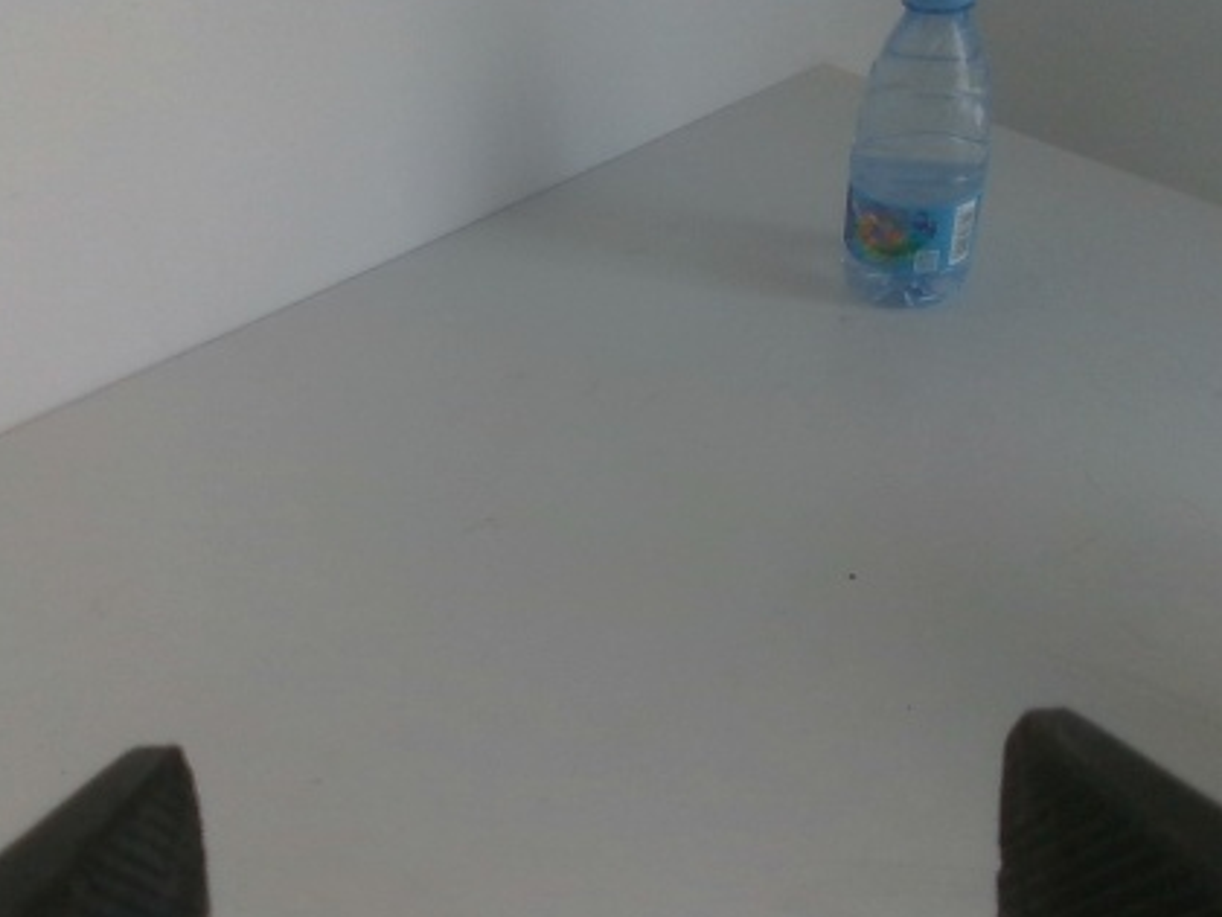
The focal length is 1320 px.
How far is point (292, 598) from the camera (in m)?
0.53
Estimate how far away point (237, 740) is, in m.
0.48
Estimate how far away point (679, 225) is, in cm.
73.8
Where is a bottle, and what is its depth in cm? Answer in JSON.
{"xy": [917, 149], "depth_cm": 61.8}
